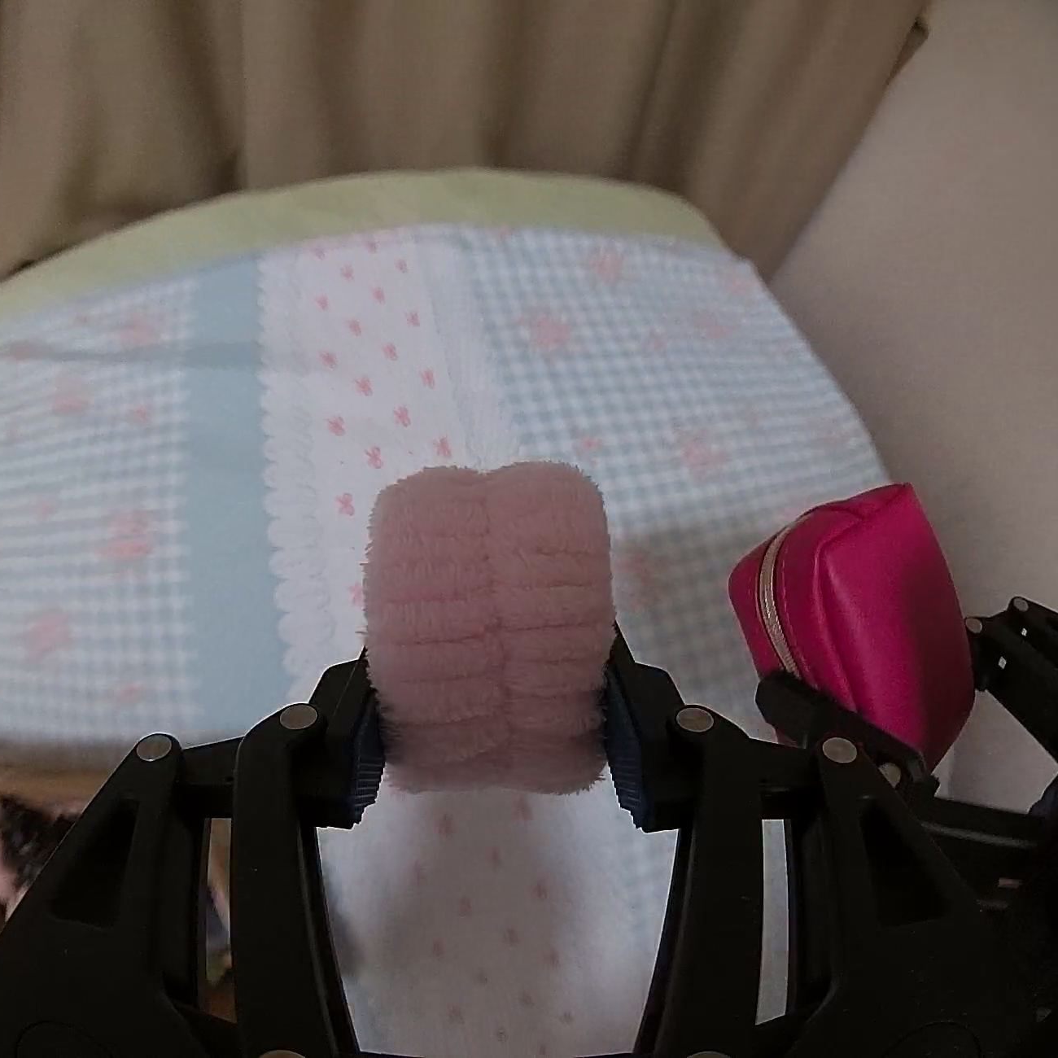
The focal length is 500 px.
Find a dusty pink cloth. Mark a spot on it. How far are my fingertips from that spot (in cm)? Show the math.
Where the fingertips would meet: at (497, 632), depth ≈ 13.1 cm
Dusty pink cloth: at (487, 582), depth ≈ 9.1 cm
Forward = object depth − fingertip depth = 9.1 − 13.1 = -4.0 cm
Right of the fingertips ≈ -0.2 cm
Down from the fingertips ≈ -2.0 cm
Straight-line distance = √(forward² + right² + down²) = √((-4.0)² + (-0.2)² + (-2.0)²) = 4.5 cm
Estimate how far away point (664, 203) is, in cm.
51.9
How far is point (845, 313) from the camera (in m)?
0.522
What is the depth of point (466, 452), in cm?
32.3
